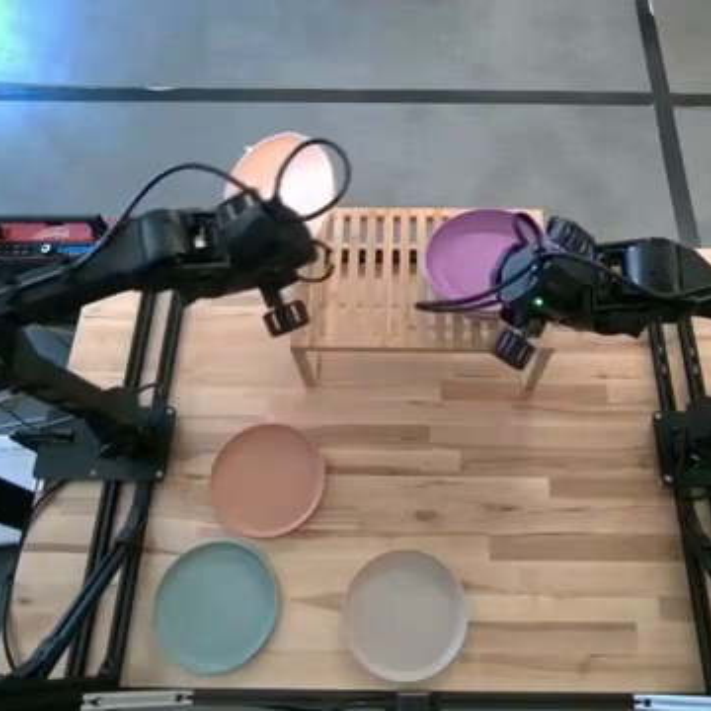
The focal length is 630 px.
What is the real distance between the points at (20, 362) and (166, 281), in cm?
22.9
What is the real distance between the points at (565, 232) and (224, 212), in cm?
41.2
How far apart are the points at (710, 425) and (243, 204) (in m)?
0.700
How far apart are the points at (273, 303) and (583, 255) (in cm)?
38.1
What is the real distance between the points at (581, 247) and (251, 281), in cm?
38.5
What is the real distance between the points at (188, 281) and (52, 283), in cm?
13.4
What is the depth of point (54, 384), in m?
0.773
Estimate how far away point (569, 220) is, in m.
0.728
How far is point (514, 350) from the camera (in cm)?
73.0
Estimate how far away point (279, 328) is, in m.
0.786
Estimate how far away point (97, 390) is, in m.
0.872
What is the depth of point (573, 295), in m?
0.608
